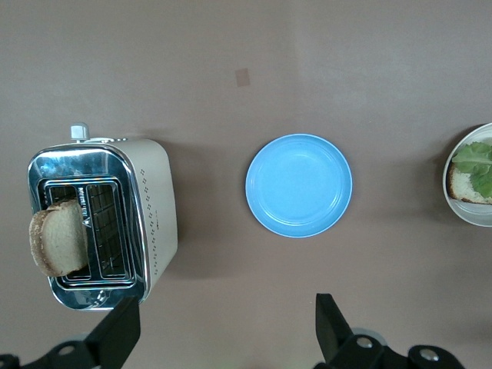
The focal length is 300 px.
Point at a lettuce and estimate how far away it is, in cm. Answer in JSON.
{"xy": [472, 159], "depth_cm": 53.6}
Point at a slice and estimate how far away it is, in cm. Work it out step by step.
Position in the image: (57, 230)
Endpoints: (51, 205), (65, 275)
Span in pixels = √((65 − 51)² + (275 − 205)²) = 71 px
Real span ≈ 9.7 cm
Distance = focal length × real span / span in pixels = 300 × 9.7 / 71 = 41.0 cm
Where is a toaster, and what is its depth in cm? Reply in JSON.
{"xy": [118, 178], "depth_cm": 39.9}
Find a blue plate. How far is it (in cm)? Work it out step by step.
Position in the image: (300, 177)
Endpoints: (246, 185), (351, 185)
Span in pixels = 351 − 246 = 105 px
Real span ≈ 19.8 cm
Distance = focal length × real span / span in pixels = 300 × 19.8 / 105 = 56.6 cm
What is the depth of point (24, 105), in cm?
56.2
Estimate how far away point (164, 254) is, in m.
0.503
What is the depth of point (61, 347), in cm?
10.3
